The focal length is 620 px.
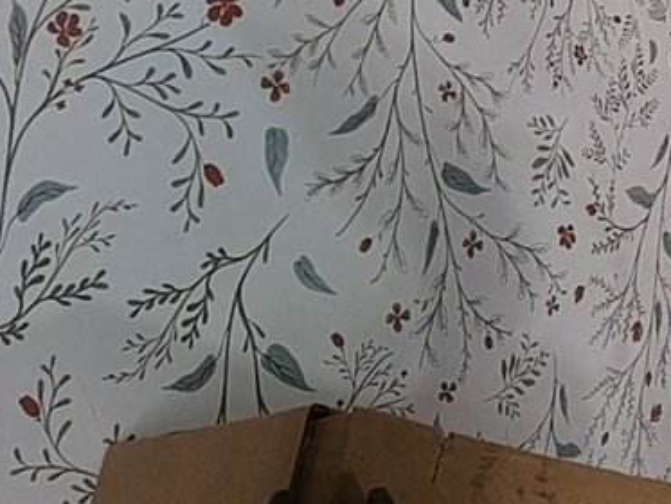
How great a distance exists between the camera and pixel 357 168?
30.7 centimetres

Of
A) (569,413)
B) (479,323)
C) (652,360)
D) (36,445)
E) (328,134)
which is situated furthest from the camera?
(652,360)

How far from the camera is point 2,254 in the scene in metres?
0.233

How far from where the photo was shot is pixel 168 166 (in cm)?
26.5

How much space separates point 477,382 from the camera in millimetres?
341

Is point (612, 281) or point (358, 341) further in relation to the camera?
point (612, 281)

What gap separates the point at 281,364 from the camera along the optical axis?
0.947 ft

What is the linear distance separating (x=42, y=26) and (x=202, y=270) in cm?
13.3

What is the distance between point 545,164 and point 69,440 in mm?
309

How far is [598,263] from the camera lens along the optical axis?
0.389 metres

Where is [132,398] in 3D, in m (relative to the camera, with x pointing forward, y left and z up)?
(0.257, 0.089, -0.066)

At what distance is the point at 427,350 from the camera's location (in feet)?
1.068

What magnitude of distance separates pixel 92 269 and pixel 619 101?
0.368 metres

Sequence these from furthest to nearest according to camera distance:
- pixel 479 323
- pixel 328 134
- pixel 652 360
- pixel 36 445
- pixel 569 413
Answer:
pixel 652 360
pixel 569 413
pixel 479 323
pixel 328 134
pixel 36 445

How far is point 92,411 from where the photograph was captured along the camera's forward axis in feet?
0.817

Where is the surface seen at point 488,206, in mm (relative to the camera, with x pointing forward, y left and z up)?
(345, -88, 26)

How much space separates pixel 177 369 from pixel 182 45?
0.487 feet

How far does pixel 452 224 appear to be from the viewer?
0.334 m

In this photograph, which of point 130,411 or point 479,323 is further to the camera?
point 479,323

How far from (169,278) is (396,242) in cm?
11.8

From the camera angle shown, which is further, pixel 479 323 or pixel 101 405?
pixel 479 323

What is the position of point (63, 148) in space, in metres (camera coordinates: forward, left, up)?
(0.244, 0.117, 0.043)

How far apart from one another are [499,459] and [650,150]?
39.3 cm
